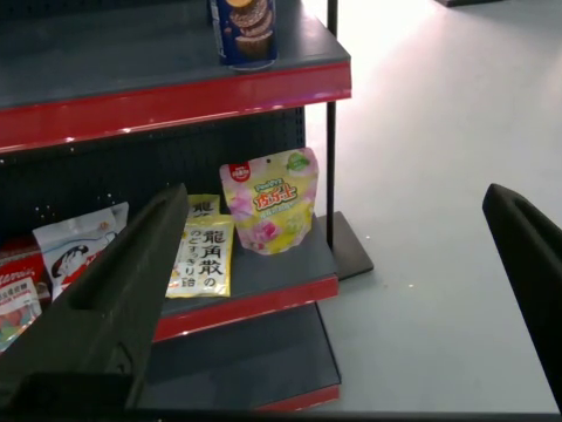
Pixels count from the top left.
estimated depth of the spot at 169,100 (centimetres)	40
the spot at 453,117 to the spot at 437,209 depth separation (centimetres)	43
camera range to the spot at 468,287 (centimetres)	128
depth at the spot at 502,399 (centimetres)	104
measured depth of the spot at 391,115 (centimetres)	199
